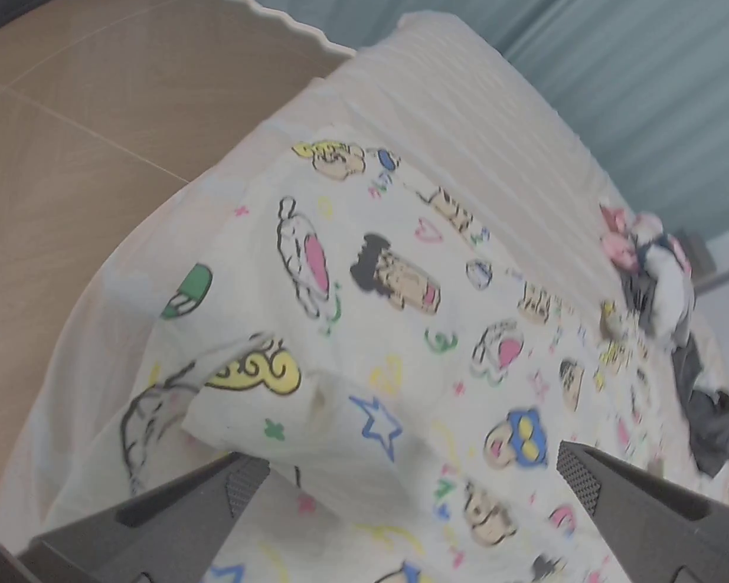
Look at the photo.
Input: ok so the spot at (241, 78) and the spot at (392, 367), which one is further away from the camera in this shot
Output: the spot at (241, 78)
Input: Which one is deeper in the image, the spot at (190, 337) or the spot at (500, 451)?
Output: the spot at (500, 451)
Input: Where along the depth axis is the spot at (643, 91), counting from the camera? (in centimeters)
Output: 82.7 cm
